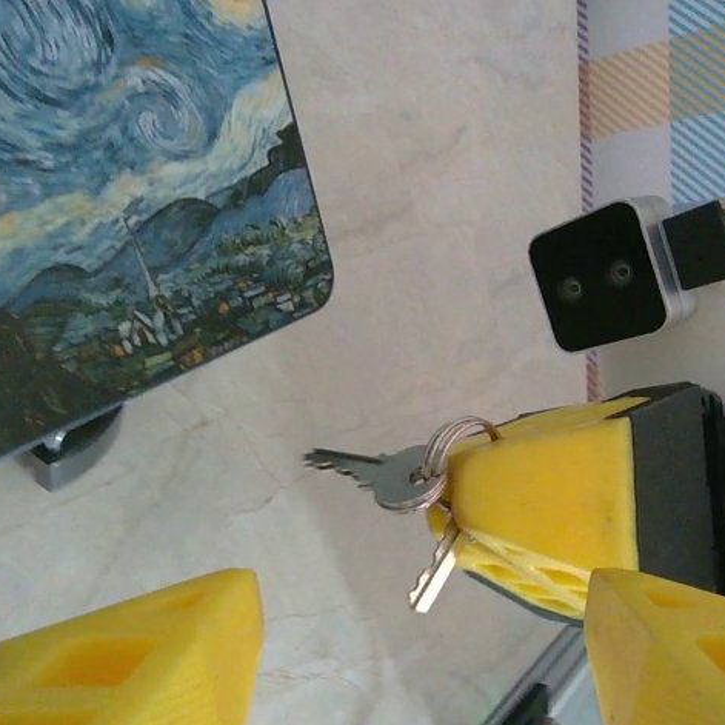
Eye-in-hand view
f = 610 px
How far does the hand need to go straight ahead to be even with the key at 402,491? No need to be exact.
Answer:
3 centimeters.
